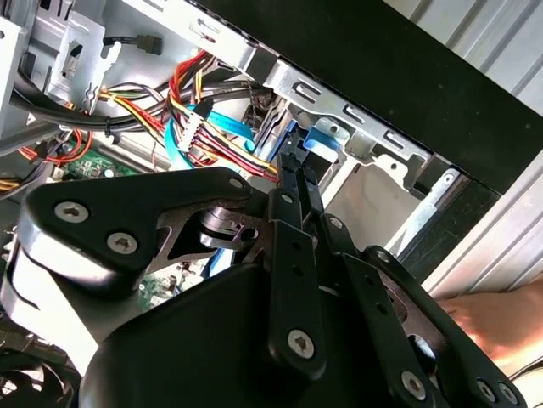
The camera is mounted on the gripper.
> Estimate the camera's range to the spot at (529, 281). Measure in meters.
0.392 m.
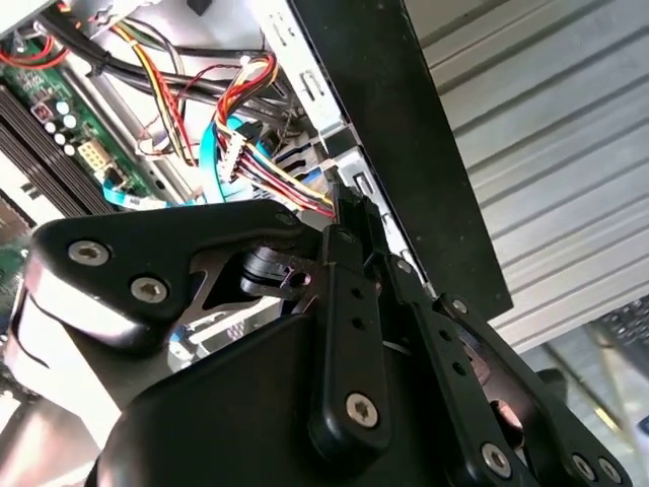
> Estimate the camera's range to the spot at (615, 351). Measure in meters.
0.601 m.
